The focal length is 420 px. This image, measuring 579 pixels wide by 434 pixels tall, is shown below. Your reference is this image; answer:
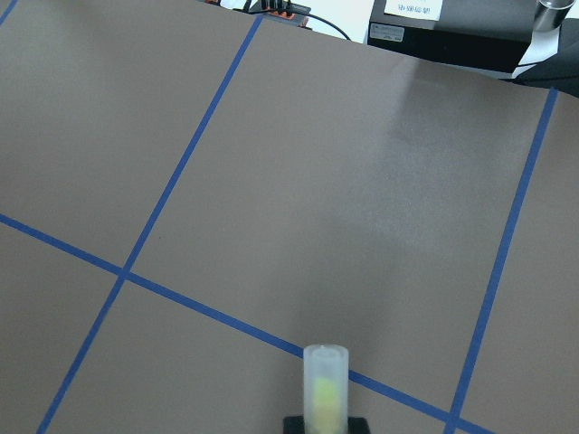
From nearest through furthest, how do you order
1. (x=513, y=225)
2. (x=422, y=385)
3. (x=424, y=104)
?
(x=422, y=385)
(x=513, y=225)
(x=424, y=104)

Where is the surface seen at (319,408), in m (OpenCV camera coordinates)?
(0.011, 0.068, 0.147)

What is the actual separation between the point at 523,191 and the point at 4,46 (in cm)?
76.8

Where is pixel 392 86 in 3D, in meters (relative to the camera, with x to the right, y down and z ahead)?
(0.133, -0.168, 0.541)

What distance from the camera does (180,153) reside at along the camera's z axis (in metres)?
0.551

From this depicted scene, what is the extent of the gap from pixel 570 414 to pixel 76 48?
0.779 meters

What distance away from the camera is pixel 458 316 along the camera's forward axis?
17.72 inches

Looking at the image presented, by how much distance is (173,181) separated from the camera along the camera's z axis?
21.28 inches

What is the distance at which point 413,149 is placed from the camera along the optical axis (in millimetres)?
512

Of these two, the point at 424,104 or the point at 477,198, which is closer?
the point at 477,198

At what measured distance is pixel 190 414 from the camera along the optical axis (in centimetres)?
45.5

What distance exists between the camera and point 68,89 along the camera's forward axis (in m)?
0.605

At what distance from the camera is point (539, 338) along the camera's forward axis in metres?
0.434

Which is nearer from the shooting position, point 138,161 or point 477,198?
point 477,198

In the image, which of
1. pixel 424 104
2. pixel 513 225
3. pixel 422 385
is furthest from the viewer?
pixel 424 104

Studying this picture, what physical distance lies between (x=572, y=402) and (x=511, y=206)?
0.209 meters

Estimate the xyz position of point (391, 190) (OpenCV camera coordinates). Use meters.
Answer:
(0.122, -0.030, 0.501)

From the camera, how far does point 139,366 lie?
476mm

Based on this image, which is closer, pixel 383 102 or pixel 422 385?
pixel 422 385

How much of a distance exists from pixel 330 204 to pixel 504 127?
0.231 meters

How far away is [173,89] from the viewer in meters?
0.582

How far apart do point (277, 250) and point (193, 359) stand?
0.511 feet

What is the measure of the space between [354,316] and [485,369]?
0.469 feet
